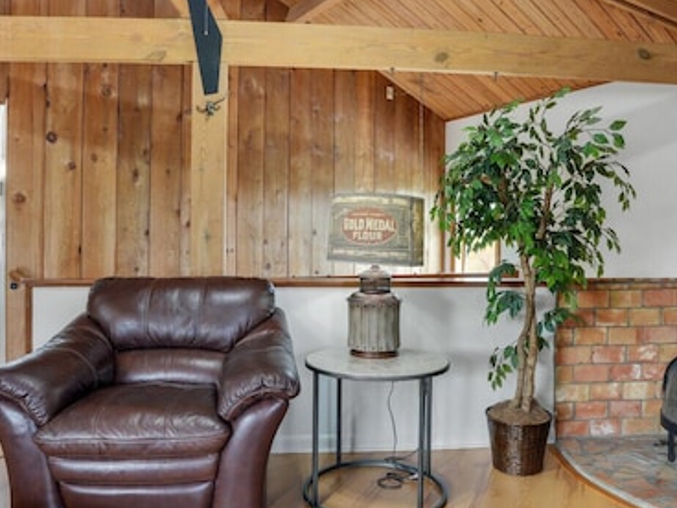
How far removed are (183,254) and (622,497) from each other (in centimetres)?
334

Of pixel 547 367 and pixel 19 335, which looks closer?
pixel 547 367

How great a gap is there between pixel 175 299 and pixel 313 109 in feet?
8.90

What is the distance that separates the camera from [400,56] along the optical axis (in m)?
3.16

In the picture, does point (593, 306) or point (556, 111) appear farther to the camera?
point (556, 111)

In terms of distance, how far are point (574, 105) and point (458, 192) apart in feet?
6.19

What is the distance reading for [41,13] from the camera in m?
4.40

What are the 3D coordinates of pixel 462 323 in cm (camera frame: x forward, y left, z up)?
(320, -66, -36)

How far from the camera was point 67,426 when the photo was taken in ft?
6.72

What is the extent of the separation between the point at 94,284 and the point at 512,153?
203 centimetres

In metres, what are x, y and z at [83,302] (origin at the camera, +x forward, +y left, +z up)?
(3.11, 1.30, -0.25)

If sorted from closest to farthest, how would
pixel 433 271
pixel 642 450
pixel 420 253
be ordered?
pixel 420 253 → pixel 642 450 → pixel 433 271

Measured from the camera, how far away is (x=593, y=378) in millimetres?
3210

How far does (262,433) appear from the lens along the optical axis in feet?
6.90

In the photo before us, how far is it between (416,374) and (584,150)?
123 centimetres

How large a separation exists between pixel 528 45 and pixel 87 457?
2.83 m

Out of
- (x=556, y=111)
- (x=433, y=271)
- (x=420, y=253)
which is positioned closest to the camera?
(x=420, y=253)

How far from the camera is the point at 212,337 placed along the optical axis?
2.70m

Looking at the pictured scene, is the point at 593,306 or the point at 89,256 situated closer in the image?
the point at 593,306

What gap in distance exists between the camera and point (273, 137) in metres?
4.95

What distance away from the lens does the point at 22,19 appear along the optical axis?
123 inches

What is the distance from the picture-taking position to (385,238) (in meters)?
2.42

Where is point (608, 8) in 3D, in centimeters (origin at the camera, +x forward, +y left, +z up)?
(340, -151, 137)
